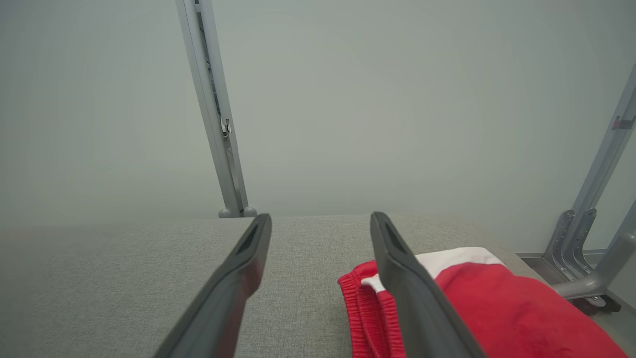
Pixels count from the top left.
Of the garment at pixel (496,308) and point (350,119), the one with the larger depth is point (350,119).
